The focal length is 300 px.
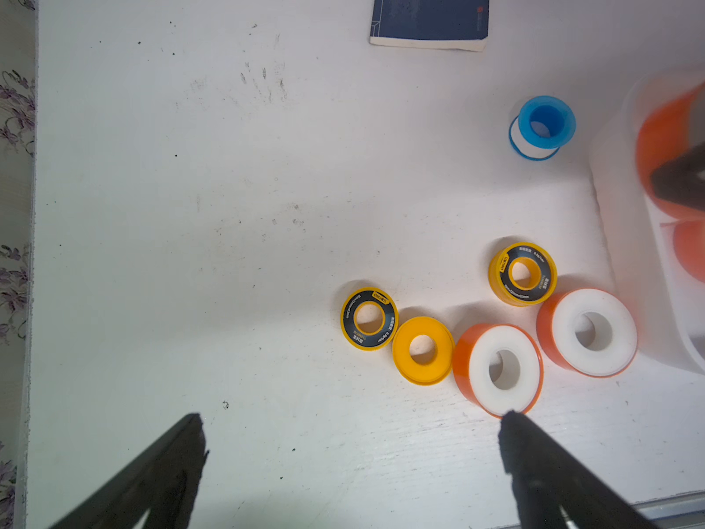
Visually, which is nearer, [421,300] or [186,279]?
[421,300]

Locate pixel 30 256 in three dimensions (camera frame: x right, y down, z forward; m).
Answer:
(-0.352, -0.008, 0.335)

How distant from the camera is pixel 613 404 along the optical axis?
260mm

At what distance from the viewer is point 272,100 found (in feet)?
1.111

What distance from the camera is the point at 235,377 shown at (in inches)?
11.48

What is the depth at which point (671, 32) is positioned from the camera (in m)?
0.310

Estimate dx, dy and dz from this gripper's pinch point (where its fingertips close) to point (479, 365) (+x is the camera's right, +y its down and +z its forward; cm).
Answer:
(10.0, 2.7, 14.3)

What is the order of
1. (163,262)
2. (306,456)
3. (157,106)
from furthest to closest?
1. (157,106)
2. (163,262)
3. (306,456)

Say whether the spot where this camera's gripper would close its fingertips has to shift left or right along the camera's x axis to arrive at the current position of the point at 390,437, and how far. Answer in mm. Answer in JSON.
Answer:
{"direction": "right", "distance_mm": 32}

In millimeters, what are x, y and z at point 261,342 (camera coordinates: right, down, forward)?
(-88, 72, 295)

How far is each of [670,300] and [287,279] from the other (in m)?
0.315

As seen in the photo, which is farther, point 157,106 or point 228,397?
point 157,106

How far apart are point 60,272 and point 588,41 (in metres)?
0.621

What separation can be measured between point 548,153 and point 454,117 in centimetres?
10.0

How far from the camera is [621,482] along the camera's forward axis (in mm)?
249

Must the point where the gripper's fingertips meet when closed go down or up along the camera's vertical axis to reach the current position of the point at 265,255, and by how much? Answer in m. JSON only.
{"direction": "up", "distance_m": 0.058}

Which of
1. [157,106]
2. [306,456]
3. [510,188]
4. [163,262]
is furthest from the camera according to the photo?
[157,106]

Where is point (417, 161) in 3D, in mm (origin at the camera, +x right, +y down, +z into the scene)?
(69, -103, 311)

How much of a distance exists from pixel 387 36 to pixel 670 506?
1.627ft

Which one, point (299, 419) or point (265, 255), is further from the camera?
point (265, 255)

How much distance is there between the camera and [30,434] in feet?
0.986

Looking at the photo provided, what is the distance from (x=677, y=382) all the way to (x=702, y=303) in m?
0.074

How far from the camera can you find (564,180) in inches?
11.58

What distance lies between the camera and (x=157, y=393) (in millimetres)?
296

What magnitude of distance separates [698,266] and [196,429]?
0.396m

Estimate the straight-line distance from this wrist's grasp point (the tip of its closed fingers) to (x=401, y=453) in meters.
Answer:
0.209

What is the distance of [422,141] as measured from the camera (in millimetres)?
314
